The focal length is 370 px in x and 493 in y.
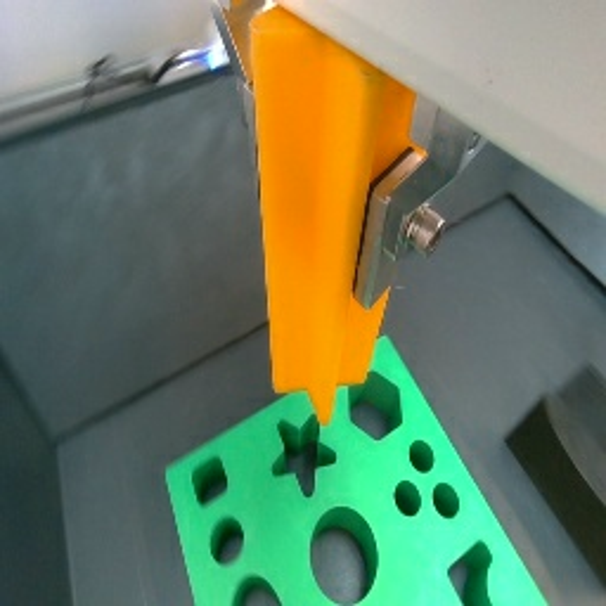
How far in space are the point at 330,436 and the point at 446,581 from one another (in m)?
0.119

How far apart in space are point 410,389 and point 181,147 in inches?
11.57

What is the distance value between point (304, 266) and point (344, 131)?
4.7cm

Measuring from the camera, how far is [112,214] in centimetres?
36.8

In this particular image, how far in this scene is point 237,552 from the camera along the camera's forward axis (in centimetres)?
32.4

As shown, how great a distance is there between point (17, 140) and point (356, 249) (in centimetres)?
35.7

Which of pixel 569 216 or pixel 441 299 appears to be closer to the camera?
pixel 441 299

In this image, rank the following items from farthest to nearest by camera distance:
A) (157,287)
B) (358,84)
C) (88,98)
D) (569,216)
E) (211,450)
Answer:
1. (88,98)
2. (569,216)
3. (157,287)
4. (211,450)
5. (358,84)

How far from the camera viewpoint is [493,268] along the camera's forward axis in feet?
1.606

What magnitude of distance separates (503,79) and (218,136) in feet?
1.210

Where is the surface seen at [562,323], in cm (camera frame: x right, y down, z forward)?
(32.6, 1.6, 44.9)

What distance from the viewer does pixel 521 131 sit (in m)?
0.064

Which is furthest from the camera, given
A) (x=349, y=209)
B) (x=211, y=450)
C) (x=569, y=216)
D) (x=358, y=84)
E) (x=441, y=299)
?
(x=569, y=216)

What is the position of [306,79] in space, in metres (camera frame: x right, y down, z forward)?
(0.003, -0.045, 0.098)

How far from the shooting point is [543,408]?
0.324 m

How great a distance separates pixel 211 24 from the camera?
782 millimetres

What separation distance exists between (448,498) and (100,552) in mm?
309

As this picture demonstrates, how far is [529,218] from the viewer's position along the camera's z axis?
0.533 metres

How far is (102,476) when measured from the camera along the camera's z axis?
0.360 metres

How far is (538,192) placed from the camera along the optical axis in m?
0.523

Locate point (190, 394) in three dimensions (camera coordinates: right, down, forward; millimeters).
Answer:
(-114, 72, 402)

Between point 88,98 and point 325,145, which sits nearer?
point 325,145

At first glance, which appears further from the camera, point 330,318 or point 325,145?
point 330,318
